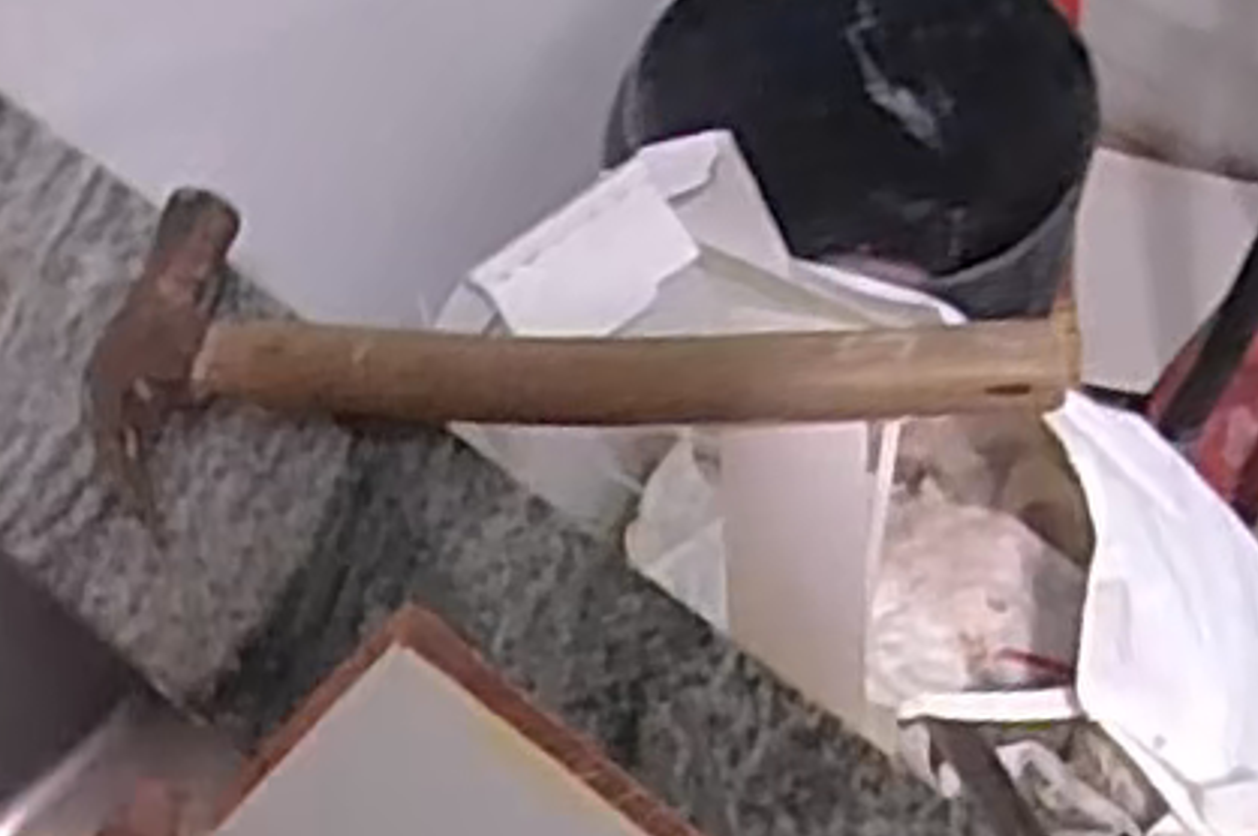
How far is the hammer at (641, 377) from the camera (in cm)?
58.1
